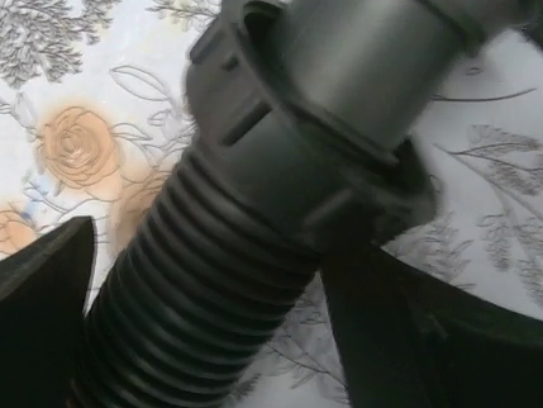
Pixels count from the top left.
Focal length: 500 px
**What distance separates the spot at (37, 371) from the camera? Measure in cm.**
It's 10.1 cm away.

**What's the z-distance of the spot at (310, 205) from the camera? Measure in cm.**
The camera is 10.2 cm from the spot at (310, 205).

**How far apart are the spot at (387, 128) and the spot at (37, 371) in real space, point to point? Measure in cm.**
Straight line: 8.9 cm.

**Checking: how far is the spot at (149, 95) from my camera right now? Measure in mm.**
About 154 mm from the camera.

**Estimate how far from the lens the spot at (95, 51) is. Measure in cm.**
15.3 cm.

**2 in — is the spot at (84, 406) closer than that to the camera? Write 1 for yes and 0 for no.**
0

